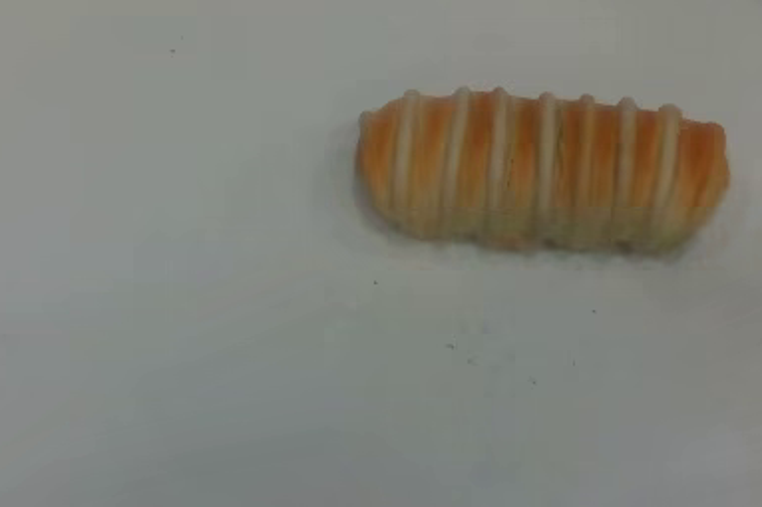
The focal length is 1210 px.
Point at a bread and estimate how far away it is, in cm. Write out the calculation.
Pixel: (494, 168)
Endpoints: (356, 159), (727, 185)
Size in pixels = sqrt((727 - 356)^2 + (185 - 159)^2) = 372 px
True size ≈ 13.8 cm
Depth = focal length * true size / size in pixels = 1210 * 13.8 / 372 = 44.9 cm
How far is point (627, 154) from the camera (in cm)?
44.5
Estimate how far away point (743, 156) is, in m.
0.494
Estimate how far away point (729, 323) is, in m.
0.454
